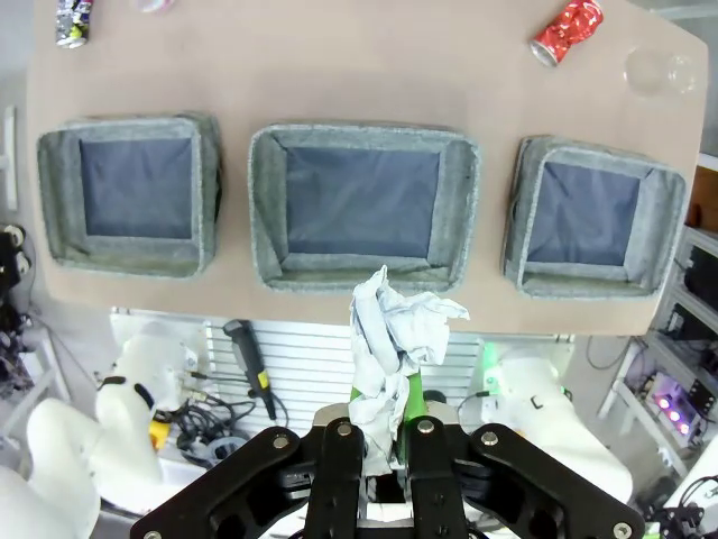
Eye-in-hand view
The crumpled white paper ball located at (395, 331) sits 132 mm from the camera.
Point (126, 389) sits 619 mm from the camera.
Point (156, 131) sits 509 mm from the camera.
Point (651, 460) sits 2209 mm from the camera.
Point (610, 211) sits 581 mm from the camera.
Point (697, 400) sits 1198 mm from the camera.
